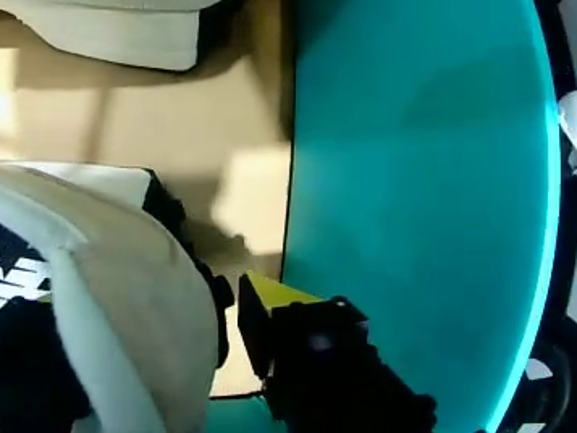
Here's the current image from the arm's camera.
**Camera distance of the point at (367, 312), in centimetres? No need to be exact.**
Close to 12 cm.

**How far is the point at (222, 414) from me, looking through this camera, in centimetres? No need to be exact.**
Somewhere near 16 cm.

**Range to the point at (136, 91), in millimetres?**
I'd estimate 140 mm.

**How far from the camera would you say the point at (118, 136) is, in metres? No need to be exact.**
Maybe 0.14 m.

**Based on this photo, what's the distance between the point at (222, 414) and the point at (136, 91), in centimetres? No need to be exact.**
Around 17 cm.

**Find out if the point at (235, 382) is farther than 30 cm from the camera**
No

